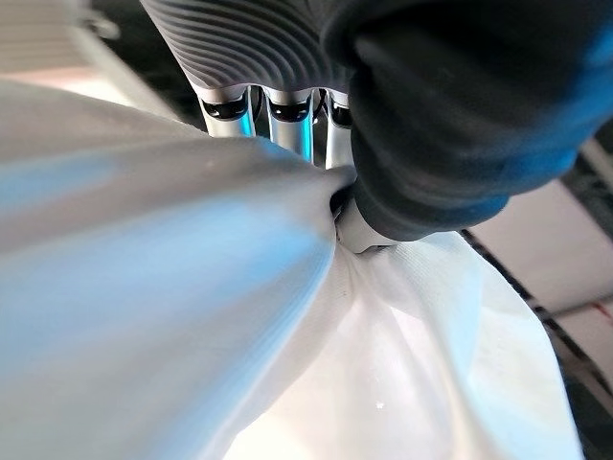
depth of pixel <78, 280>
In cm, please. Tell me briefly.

Seen from the camera, pixel <78, 280> lies at a depth of 7.9 centimetres.

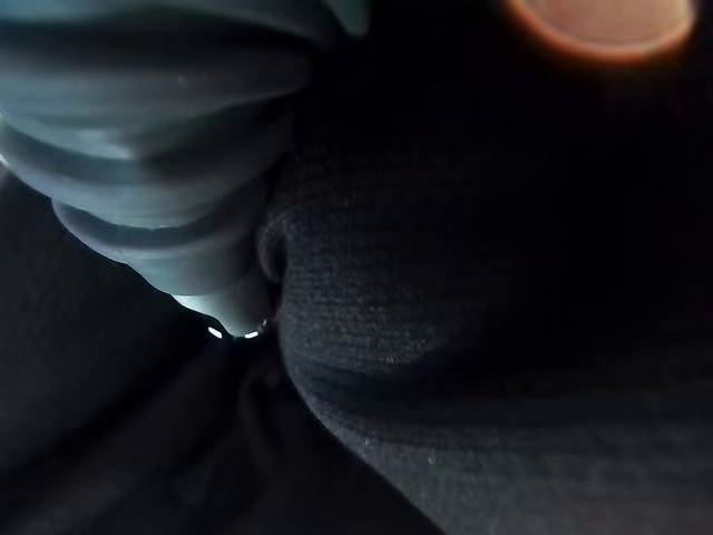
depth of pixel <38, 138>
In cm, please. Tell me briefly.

Seen from the camera, pixel <38, 138> lies at a depth of 5.1 centimetres.

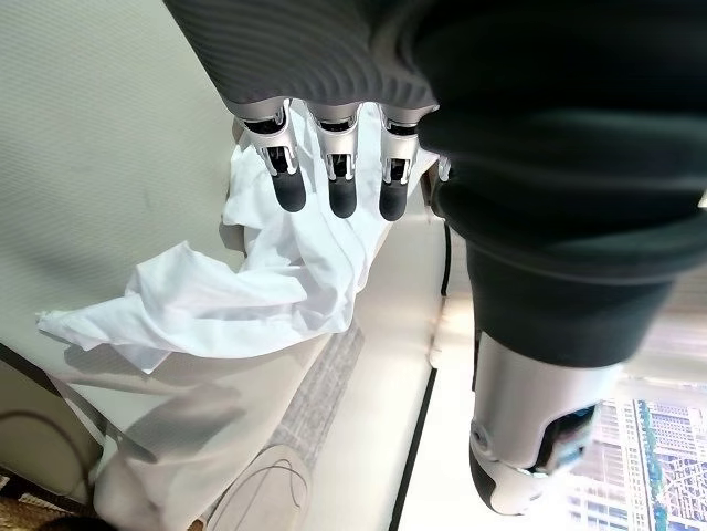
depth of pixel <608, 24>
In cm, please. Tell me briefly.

Seen from the camera, pixel <608, 24> lies at a depth of 3.6 centimetres.

